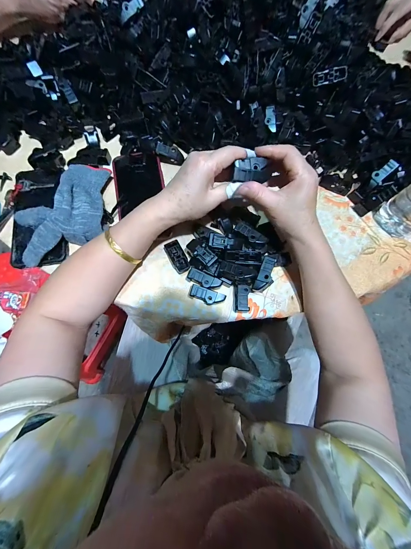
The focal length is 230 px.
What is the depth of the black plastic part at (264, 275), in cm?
31.5
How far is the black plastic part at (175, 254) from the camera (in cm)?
34.1
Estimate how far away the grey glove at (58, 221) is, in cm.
34.3
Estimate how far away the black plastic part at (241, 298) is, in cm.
32.6
